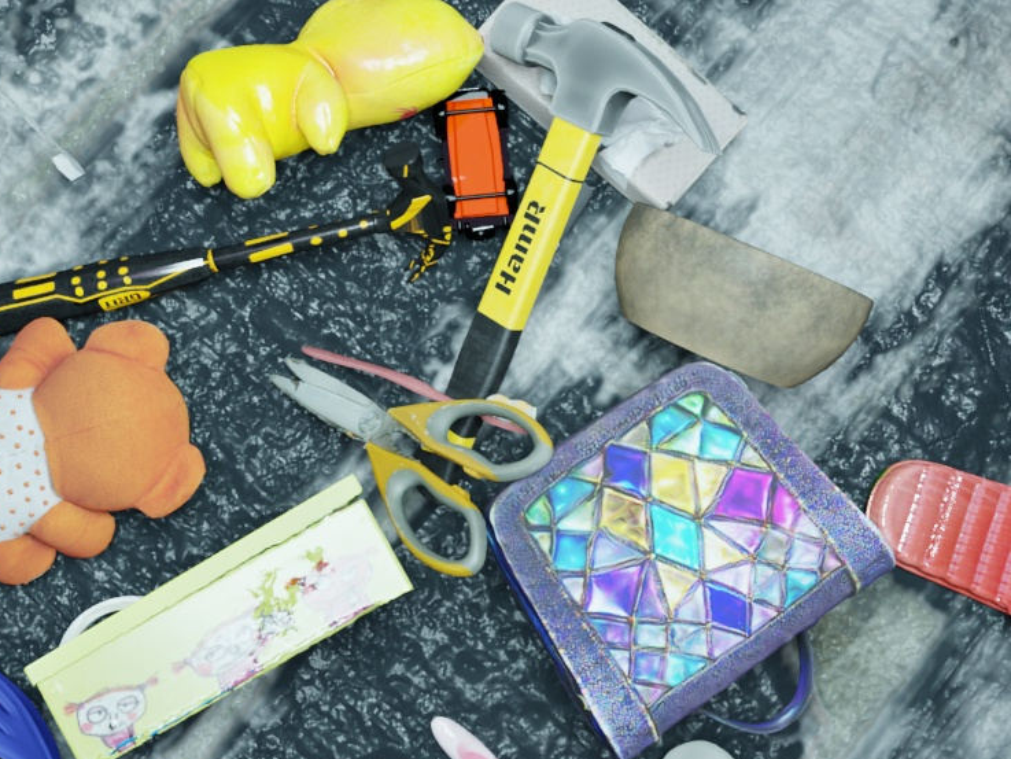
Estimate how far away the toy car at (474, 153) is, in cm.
85.6
